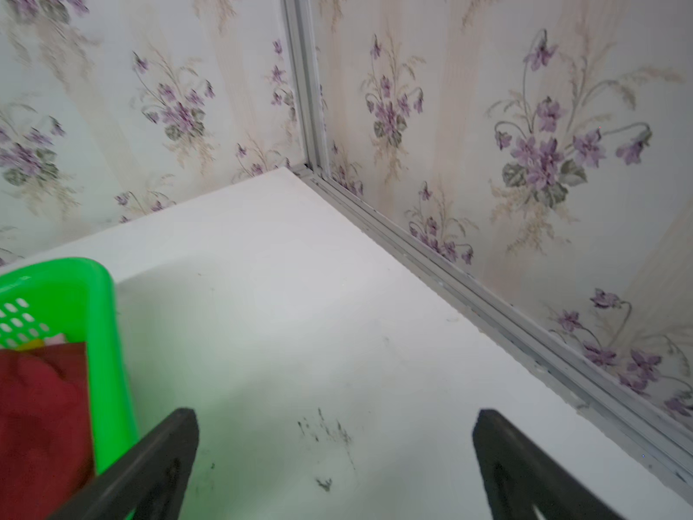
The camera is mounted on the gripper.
**What is the depth value of the spot at pixel (x=251, y=293)?**
The camera is 31.0 centimeters from the spot at pixel (x=251, y=293).

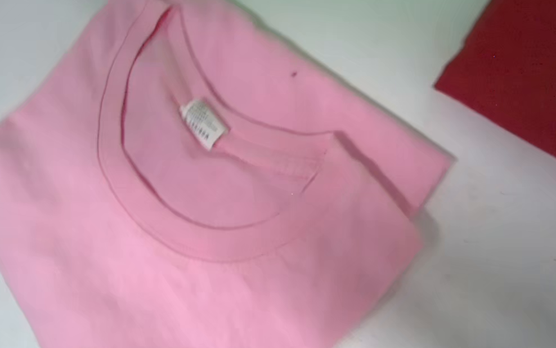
**What is the depth value of the spot at pixel (x=249, y=316)?**
The camera is 20.4 centimeters from the spot at pixel (x=249, y=316).

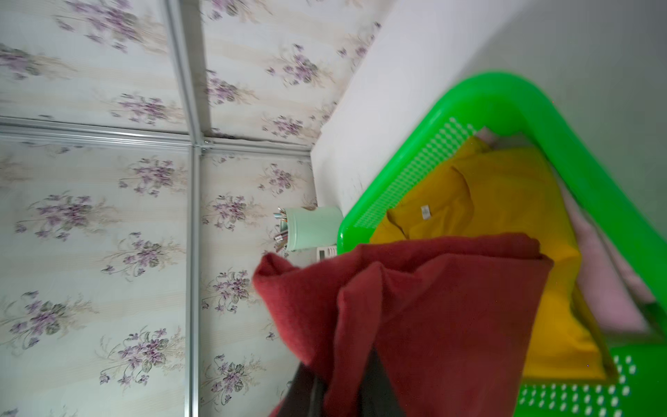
**What is the depth value of the spot at pixel (x=372, y=77)?**
The camera is 48.3 centimeters from the spot at pixel (x=372, y=77).

